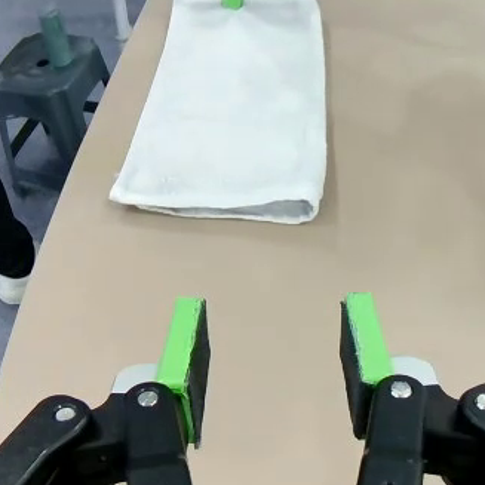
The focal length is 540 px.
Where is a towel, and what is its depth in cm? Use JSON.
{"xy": [227, 144], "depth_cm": 51.9}
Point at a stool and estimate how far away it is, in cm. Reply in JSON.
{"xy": [33, 91], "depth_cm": 127.3}
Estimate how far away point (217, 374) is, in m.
0.372
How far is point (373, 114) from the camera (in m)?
0.556
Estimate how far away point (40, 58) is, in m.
1.368
